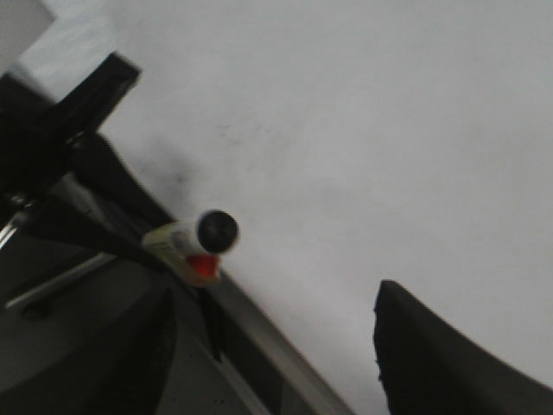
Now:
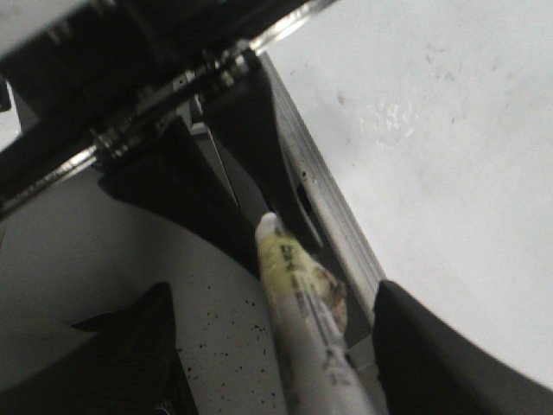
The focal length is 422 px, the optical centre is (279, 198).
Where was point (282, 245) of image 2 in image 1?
moved
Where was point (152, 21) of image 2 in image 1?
moved
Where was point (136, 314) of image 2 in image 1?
on the gripper
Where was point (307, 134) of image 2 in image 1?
[162, 213]
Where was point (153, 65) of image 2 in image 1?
moved
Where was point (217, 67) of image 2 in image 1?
moved
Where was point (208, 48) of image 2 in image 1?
moved
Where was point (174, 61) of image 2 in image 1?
moved
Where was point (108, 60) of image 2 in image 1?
moved
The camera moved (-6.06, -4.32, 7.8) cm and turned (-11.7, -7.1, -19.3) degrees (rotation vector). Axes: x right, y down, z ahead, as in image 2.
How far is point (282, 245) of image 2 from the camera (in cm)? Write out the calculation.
Match in image 1: it moved, so can't triangulate
Depth: about 14.7 cm
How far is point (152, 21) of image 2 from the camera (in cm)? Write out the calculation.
Match in image 1: it moved, so can't triangulate
Depth: about 11.3 cm
